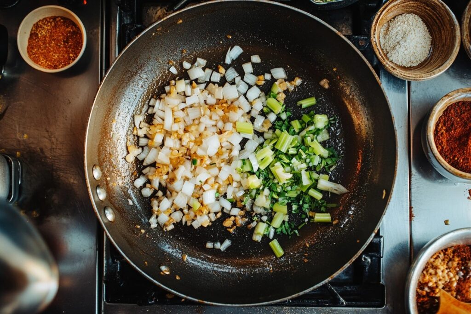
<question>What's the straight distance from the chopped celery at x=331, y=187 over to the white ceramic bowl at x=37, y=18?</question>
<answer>36.2 cm or so.</answer>
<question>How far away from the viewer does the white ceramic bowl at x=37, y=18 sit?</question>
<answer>Roughly 55.3 cm.</answer>
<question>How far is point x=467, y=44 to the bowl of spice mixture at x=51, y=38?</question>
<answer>Roughly 43.9 cm.</answer>
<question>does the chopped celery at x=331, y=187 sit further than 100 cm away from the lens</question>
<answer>no</answer>
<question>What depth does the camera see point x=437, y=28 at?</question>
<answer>55.3 cm from the camera.</answer>
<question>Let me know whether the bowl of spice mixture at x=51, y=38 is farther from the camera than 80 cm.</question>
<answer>no</answer>
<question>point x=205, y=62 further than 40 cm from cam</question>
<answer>yes</answer>
